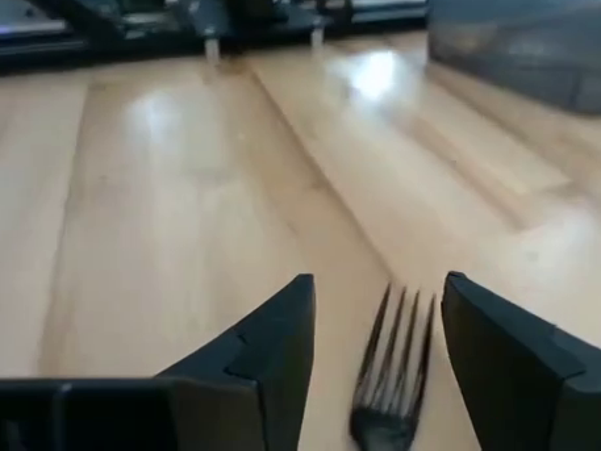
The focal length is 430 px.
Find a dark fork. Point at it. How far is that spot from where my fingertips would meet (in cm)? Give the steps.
Where the fingertips would meet: at (385, 289), depth ≈ 10.9 cm
Dark fork: at (388, 397), depth ≈ 14.0 cm
Forward = object depth − fingertip depth = 14.0 − 10.9 = 3.1 cm
Right of the fingertips ≈ 0.4 cm
Down from the fingertips ≈ 4.1 cm
Straight-line distance = √(forward² + right² + down²) = √(3.1² + 0.4² + 4.1²) = 5.2 cm
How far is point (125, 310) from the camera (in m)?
0.169
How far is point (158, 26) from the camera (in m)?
0.413
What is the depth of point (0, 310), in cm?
16.8
